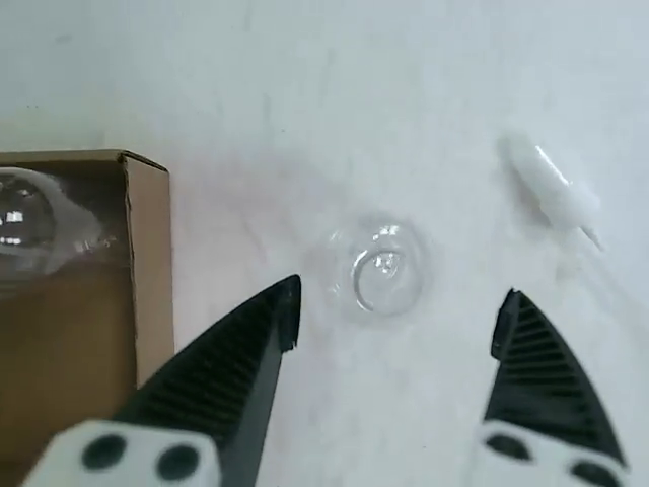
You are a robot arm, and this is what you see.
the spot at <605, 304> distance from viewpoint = 249 millimetres
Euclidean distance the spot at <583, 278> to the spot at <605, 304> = 19 millimetres
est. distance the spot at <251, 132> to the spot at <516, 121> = 146 millimetres
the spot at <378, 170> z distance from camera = 252 millimetres
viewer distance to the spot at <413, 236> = 251 millimetres
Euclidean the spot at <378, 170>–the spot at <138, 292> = 136 millimetres
